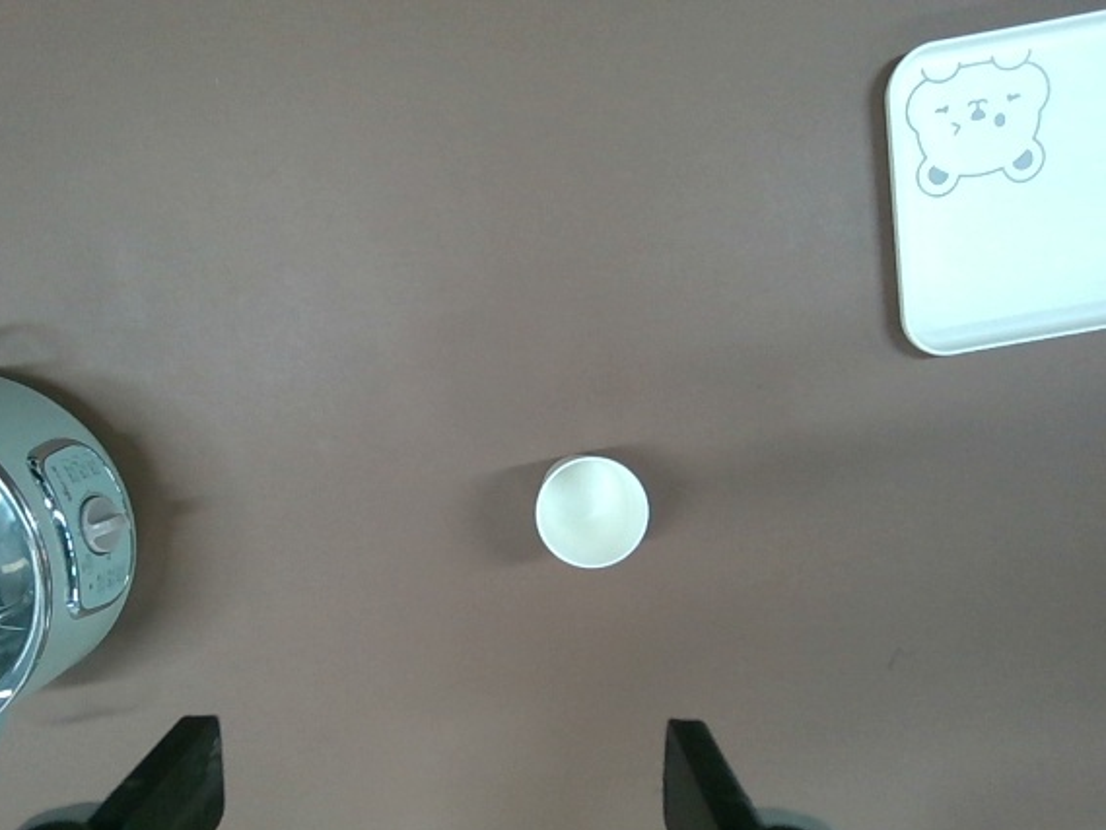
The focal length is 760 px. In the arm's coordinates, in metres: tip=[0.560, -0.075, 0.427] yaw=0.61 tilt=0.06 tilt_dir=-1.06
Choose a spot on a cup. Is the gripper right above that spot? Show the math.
Cup: at (589, 504)
Where the gripper would land: (480, 474)
Error right in the picture ~ 0.085 m
Error up in the picture ~ -0.025 m
Picture right, in the arm's axes = (cos(yaw), sin(yaw)) = (cos(0.61), sin(0.61)) = (0.820, 0.573)
Picture up, in the arm's axes = (-sin(yaw), cos(yaw)) = (-0.573, 0.820)
Move = error right * picture right + error up * picture up = 0.085 * (0.820, 0.573) + (-0.025) * (-0.573, 0.820) = (0.084, 0.028) m
Goal = tip + move = (0.560, -0.075) + (0.084, 0.028) = (0.644, -0.047) m
Length of the move = sqrt(0.084**2 + 0.028**2) = 0.089 m
Lined up (within 0.02 m)? 0.089 >= 0.02, so no
